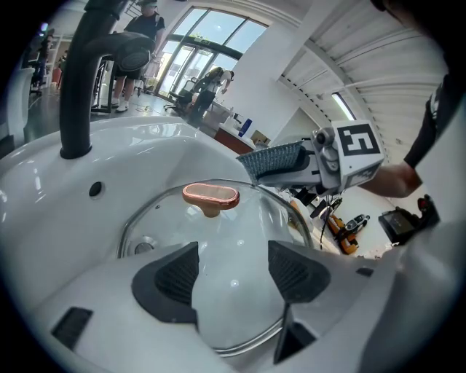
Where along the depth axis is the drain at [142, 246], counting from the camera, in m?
0.145 meters.
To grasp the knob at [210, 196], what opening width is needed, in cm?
4.0 centimeters.
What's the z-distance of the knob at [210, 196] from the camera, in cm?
12.3 centimeters.
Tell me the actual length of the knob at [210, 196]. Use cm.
6.5 centimeters.
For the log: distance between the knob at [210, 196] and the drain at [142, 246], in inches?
6.5 inches.
